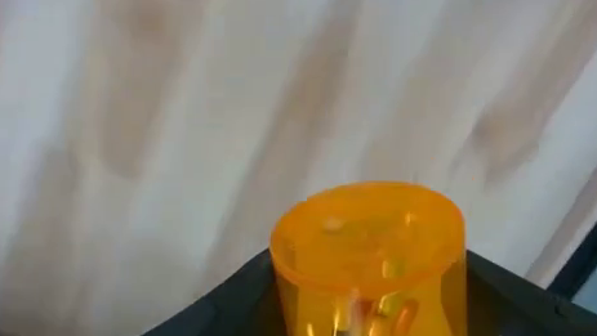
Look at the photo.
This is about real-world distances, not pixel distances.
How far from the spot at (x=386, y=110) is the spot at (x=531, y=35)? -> 8.1 centimeters
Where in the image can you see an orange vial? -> (x=365, y=290)
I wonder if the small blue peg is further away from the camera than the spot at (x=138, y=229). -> The camera can't see the small blue peg from here.
